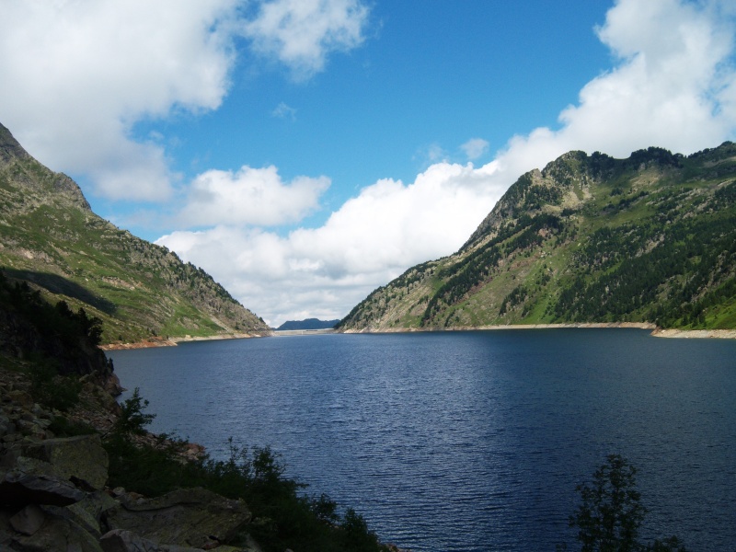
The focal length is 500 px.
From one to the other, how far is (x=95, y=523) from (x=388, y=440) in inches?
2254

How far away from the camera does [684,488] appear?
4688 centimetres

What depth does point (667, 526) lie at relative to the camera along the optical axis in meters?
39.8

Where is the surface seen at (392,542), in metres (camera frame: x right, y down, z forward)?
(2.00, 21.80, 40.53)

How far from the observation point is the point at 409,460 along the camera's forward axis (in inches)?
2376

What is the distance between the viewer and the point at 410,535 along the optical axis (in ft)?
136

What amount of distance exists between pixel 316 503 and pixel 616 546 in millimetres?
21026

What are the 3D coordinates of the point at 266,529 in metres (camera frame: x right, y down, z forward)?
(-5.40, 13.46, 26.30)

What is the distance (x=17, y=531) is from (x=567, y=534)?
39.2 meters

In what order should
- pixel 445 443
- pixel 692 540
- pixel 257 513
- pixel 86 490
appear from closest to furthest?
pixel 86 490 < pixel 257 513 < pixel 692 540 < pixel 445 443

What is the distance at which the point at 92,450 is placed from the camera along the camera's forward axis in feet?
67.9

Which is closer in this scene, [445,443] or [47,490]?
[47,490]

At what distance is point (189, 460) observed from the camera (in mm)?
42438

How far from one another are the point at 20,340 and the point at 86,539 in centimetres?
6727

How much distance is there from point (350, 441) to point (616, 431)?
3657 cm

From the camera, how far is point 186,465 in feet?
121

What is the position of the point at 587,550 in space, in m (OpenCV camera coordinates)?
(13.57, 16.98, 30.61)

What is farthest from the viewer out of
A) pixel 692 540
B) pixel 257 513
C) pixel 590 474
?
pixel 590 474

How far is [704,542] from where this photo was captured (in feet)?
122

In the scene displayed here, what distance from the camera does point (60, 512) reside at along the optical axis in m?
14.7

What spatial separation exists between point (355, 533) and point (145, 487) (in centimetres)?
1468

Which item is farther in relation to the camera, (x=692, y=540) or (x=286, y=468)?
(x=286, y=468)
